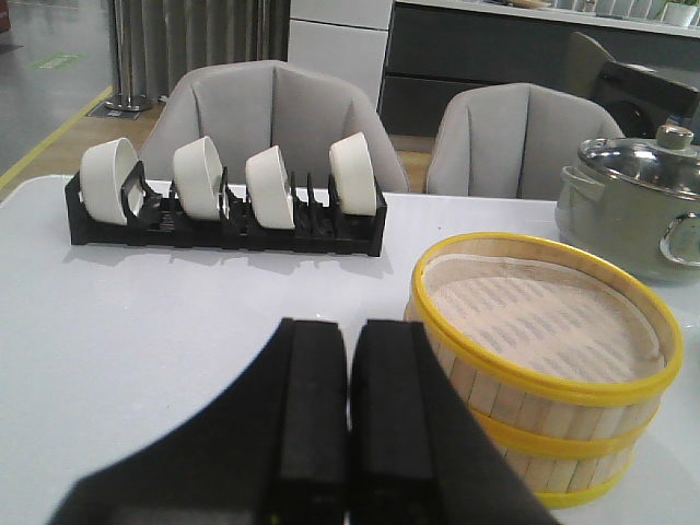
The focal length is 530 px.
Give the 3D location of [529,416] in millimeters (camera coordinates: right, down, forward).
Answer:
(125, 125, 378)

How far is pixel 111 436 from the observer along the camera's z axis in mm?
437

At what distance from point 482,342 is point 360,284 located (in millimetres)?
256

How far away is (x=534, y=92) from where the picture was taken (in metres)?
1.15

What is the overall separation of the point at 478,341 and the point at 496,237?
137 mm

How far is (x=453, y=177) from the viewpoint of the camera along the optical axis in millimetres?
1046

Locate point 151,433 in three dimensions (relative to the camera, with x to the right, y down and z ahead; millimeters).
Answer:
(-164, 160, 443)

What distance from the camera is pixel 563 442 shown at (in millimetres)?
385

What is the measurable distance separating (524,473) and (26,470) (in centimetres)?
37.2

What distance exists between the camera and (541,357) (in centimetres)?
43.8

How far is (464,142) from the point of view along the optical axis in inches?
42.73

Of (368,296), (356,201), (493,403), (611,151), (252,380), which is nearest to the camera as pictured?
(252,380)

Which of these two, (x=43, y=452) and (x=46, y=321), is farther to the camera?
(x=46, y=321)

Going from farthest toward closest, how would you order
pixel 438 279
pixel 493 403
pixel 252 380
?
pixel 438 279 > pixel 493 403 > pixel 252 380

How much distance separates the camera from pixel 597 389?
358 millimetres

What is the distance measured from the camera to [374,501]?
72 mm

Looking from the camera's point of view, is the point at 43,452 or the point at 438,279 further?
the point at 438,279

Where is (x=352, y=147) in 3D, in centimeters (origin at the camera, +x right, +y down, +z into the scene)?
(0.2, -12.1, 71.3)

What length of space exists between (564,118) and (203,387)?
0.95m

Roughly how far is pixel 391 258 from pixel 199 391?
1.117ft

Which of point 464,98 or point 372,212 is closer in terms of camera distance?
point 372,212

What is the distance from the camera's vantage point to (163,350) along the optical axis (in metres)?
0.53

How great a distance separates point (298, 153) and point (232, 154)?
124 mm
